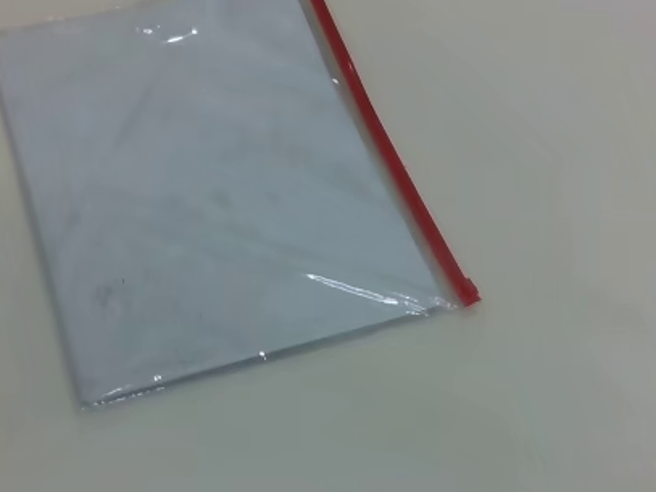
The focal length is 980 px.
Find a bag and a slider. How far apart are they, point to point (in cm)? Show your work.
Bag: at (207, 187), depth ≈ 61.1 cm
Slider: at (471, 296), depth ≈ 57.0 cm
Gap across the image ≈ 17.2 cm
Depth gap = 61.1 − 57.0 = 4.1 cm
Distance = √(gap across the image² + depth gap²) = √(17.2² + 4.1²) = 17.7 cm
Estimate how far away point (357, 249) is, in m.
0.588
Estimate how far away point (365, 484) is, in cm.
50.6
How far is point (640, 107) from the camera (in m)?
0.658
